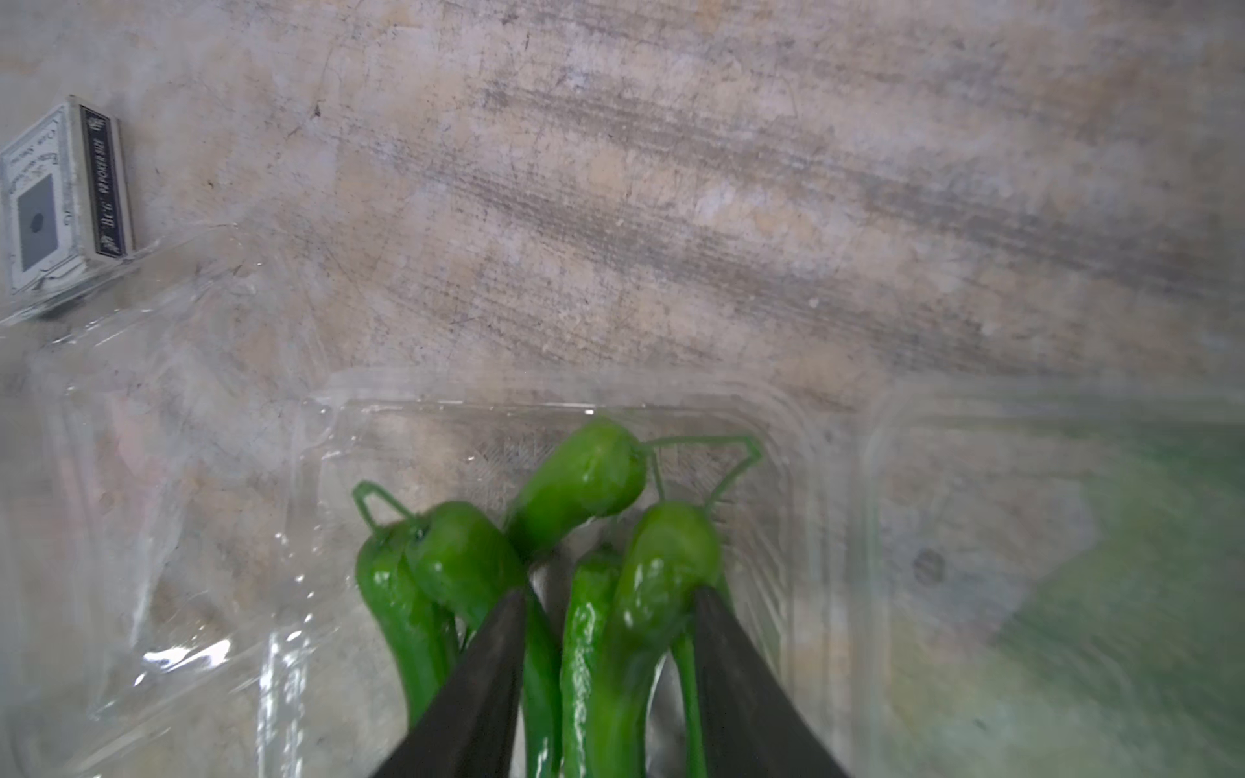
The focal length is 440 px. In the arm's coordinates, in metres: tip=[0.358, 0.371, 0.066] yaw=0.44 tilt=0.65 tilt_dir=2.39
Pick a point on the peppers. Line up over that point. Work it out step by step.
Peppers: at (639, 592)
Spot straight below the gripper: (612, 617)
Error right in the image ≈ 0.006 m
Error up in the image ≈ 0.006 m
Image right, in the arm's axes = (cos(yaw), sin(yaw)) = (cos(0.44), sin(0.44)) = (0.905, 0.426)
Image up, in the arm's axes = (-sin(yaw), cos(yaw)) = (-0.426, 0.905)
Move = error right × image right + error up × image up = 0.006 × (0.905, 0.426) + 0.006 × (-0.426, 0.905) = (0.003, 0.008) m
Target = tip + move = (0.358, 0.371) + (0.003, 0.008) = (0.361, 0.379) m
Distance to move = √(0.003² + 0.008²) = 0.009 m
Lined up before moving (within 0.02 m)? 0.009 < 0.02, so yes
